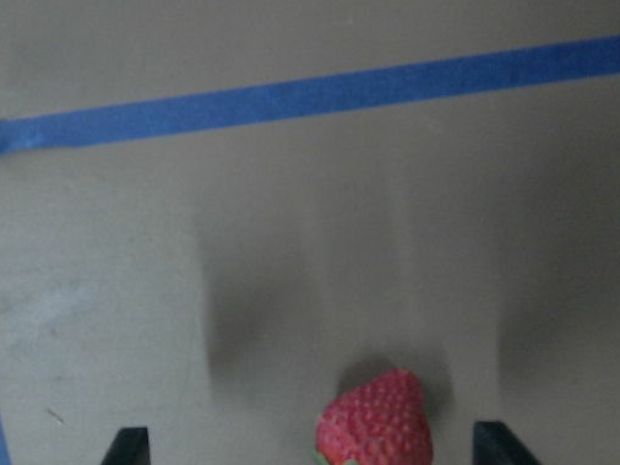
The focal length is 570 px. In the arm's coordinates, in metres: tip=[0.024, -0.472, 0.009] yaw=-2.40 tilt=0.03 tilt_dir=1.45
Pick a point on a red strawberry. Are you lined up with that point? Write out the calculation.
Red strawberry: at (374, 442)
Spot straight below the gripper: (308, 441)
Error right in the picture ≈ 0.018 m
Error up in the picture ≈ 0.004 m
Picture right, in the arm's axes = (cos(yaw), sin(yaw)) = (cos(-2.40), sin(-2.40)) = (-0.737, -0.675)
Picture up, in the arm's axes = (-sin(yaw), cos(yaw)) = (0.675, -0.737)
Move = error right × picture right + error up × picture up = 0.018 × (-0.737, -0.675) + 0.004 × (0.675, -0.737) = (-0.011, -0.015) m
Goal = tip + move = (0.024, -0.472) + (-0.011, -0.015) = (0.013, -0.487) m
Distance to move = √((-0.011)² + (-0.015)²) = 0.019 m
Lined up (within 0.02 m)? 0.019 < 0.02, so yes
